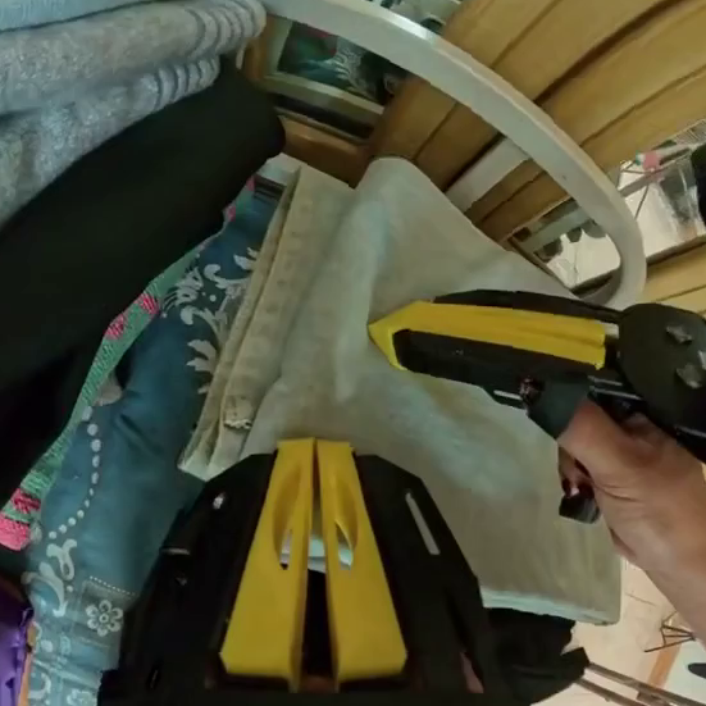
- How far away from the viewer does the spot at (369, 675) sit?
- 48 millimeters
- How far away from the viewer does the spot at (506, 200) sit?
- 386 millimeters
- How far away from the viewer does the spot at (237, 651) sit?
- 49 millimeters
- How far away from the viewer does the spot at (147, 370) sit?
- 299 millimeters
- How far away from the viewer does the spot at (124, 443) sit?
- 281 millimeters
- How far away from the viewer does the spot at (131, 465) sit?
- 278 millimeters
